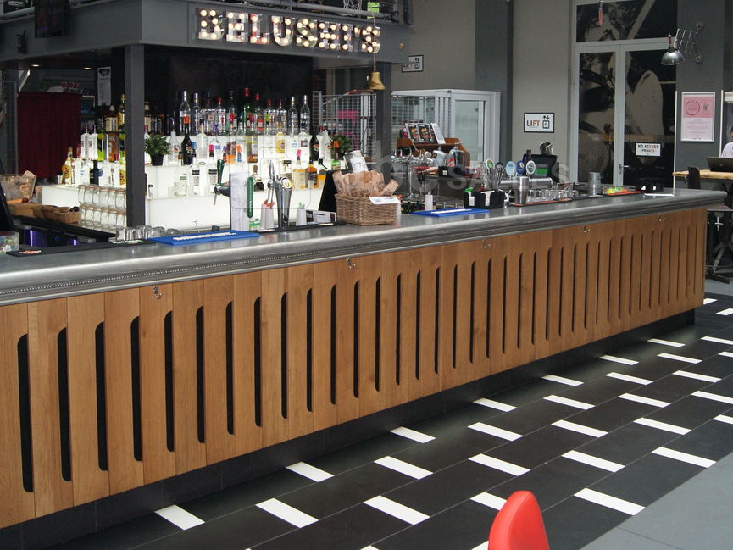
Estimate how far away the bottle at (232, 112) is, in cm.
649.0
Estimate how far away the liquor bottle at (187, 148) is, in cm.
612.5
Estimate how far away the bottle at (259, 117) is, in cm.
628.0
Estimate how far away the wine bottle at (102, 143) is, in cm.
575.0
